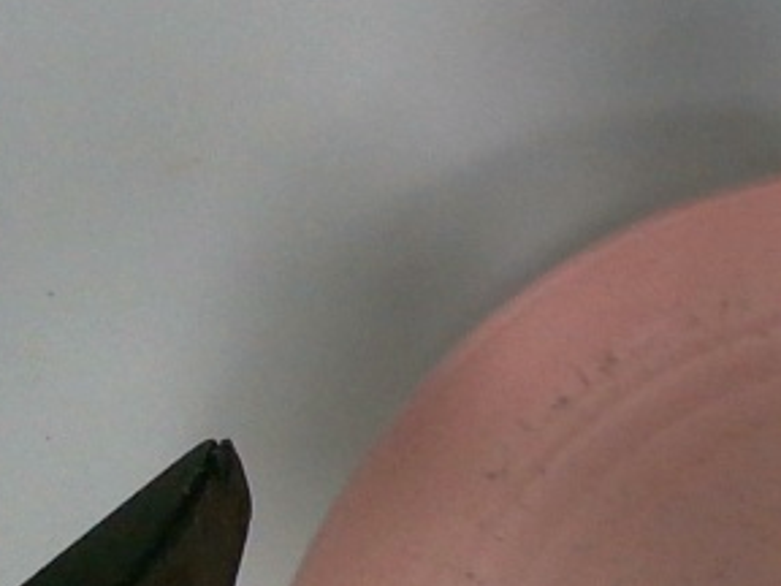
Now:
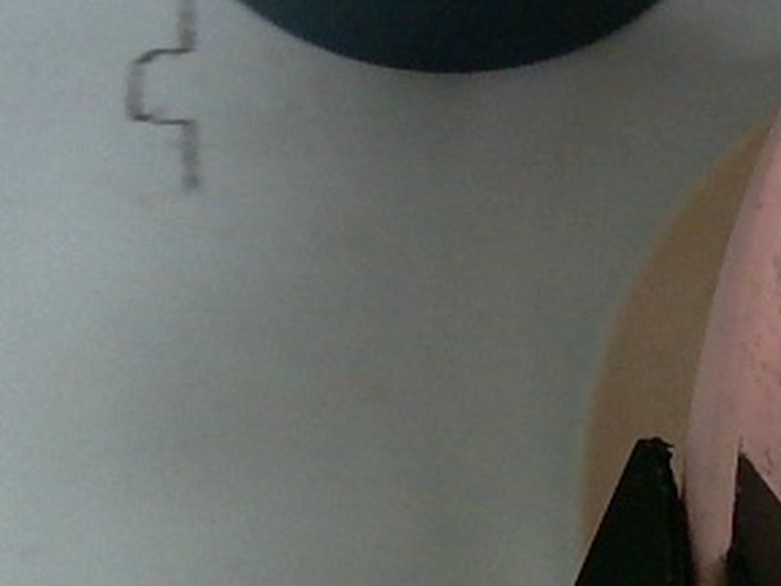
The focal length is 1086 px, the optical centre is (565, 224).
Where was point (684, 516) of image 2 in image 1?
on the gripper
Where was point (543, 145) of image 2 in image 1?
out of view
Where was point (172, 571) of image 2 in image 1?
out of view
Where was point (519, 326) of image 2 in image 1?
out of view
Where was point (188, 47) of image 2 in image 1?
out of view
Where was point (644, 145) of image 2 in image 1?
out of view
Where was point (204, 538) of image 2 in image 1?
out of view
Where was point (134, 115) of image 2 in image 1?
out of view
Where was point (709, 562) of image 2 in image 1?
on the gripper
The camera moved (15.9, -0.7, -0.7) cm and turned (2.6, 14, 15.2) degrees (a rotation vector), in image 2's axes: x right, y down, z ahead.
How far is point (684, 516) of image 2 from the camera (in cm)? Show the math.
Match in image 1: it moves with the camera, so can't triangulate
Depth by eye ≈ 8.7 cm
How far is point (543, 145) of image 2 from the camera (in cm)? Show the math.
Match in image 1: out of view, so can't triangulate
Depth by eye ≈ 26.8 cm
